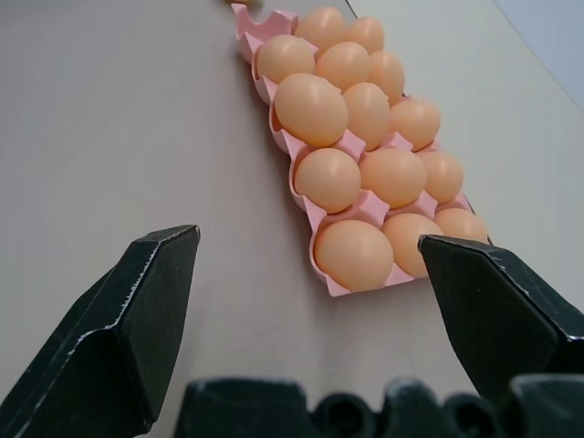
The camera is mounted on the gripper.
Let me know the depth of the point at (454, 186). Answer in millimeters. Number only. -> 250
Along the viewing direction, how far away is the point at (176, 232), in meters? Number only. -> 0.09
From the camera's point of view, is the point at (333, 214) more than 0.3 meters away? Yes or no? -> No
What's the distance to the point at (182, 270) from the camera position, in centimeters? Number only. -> 9
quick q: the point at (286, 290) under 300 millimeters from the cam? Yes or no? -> Yes
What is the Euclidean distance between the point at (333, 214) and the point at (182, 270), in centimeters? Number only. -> 14
